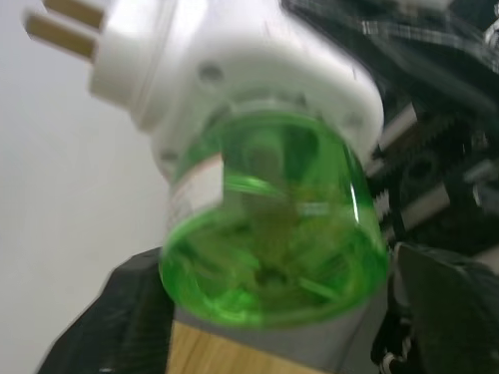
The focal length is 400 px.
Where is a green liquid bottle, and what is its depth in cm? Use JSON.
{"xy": [246, 270], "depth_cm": 8.9}
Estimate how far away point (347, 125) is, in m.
0.093
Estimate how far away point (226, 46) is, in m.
0.087
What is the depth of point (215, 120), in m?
0.088
